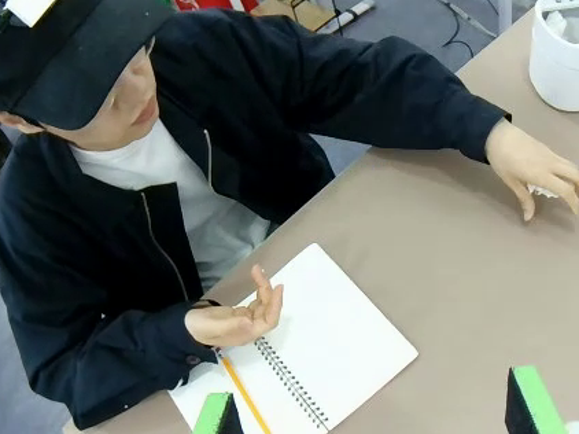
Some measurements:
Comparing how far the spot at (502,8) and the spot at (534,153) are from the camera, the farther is the spot at (502,8).
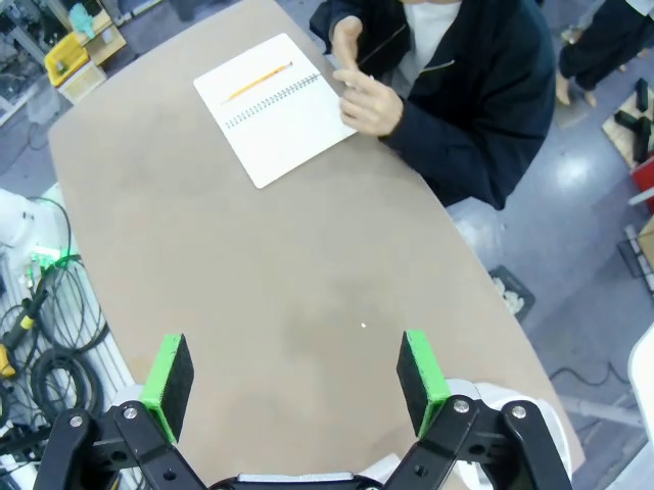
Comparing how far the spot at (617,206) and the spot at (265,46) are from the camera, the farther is the spot at (617,206).
